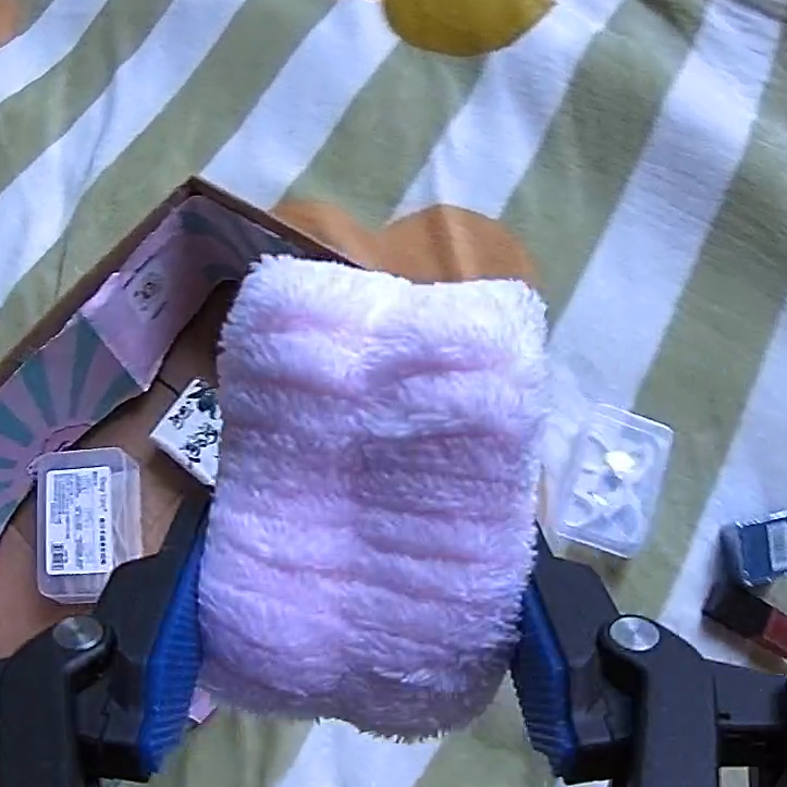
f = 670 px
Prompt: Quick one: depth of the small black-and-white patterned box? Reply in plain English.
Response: The estimated depth of the small black-and-white patterned box from the camera is 0.374 meters.

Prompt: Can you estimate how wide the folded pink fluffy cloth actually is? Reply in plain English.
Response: The width of the folded pink fluffy cloth is 0.048 meters.

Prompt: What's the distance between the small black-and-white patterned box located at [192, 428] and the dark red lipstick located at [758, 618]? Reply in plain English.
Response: A string stretched from the small black-and-white patterned box to the dark red lipstick would measure 0.353 meters.

